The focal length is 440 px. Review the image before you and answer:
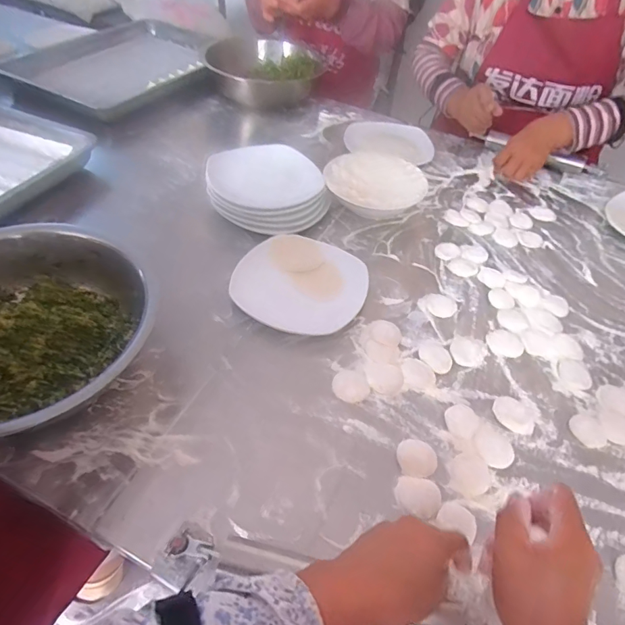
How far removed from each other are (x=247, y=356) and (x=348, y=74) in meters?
0.96

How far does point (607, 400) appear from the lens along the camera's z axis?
53.6 cm

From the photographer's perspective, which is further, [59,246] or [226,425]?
[59,246]

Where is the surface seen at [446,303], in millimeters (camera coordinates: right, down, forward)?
(189, -13, 621)

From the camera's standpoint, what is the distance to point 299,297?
1.972 feet

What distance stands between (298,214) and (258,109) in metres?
0.45

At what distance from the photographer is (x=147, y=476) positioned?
1.425ft

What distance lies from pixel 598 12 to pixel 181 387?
1028 millimetres

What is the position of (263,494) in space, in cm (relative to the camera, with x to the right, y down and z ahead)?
(-4.8, 17.7, 42.7)

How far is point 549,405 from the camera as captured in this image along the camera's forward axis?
1.728 feet

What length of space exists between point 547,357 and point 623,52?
710 millimetres

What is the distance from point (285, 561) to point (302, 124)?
2.823ft

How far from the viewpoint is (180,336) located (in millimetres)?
549

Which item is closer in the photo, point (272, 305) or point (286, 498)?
point (286, 498)

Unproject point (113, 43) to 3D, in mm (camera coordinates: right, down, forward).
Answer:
(-518, -702, 1142)

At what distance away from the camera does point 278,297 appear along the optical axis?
596mm

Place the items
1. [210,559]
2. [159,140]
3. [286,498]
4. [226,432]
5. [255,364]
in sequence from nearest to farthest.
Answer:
[210,559] < [286,498] < [226,432] < [255,364] < [159,140]

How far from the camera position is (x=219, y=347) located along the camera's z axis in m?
0.54

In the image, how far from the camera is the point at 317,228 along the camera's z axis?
71.5 centimetres

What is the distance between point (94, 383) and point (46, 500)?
12.6 centimetres

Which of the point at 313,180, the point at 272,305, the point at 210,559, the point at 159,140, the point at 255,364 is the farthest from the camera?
the point at 159,140

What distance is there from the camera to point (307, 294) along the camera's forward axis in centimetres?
60.6

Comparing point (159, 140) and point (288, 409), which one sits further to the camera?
point (159, 140)
